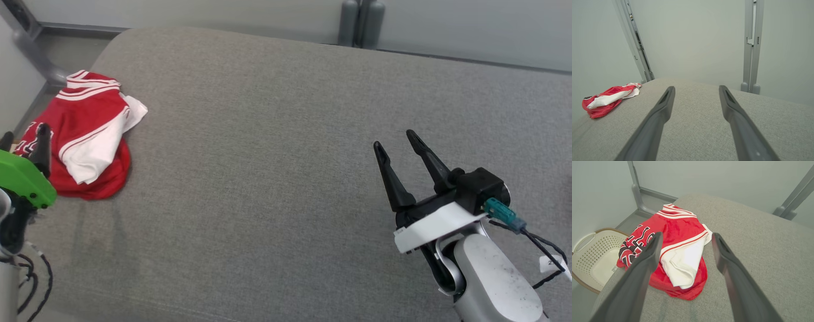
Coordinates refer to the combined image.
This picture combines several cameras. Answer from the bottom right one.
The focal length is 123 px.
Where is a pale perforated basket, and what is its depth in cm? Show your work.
Position in the image: (603, 244)
Opposite edges: (577, 242), (614, 266)
Span in pixels = √((614 - 577)² + (266 - 242)²) = 44 px
Actual span ≈ 19.8 cm
Distance from the camera = focal length × actual span / span in pixels = 123 × 19.8 / 44 = 55.4 cm
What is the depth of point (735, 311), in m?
0.060
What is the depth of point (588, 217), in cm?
49.7
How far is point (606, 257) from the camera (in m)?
0.617
